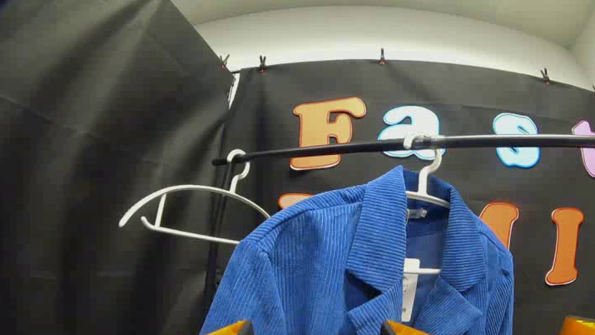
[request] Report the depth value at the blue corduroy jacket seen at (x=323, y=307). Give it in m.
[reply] 0.195 m
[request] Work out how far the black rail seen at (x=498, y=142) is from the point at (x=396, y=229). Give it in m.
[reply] 0.175 m
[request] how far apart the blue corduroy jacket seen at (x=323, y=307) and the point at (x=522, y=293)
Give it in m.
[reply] 0.742 m
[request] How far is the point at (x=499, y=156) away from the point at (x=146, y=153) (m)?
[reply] 1.057 m
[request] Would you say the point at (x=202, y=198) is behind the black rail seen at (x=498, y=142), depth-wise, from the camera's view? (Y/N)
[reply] Y
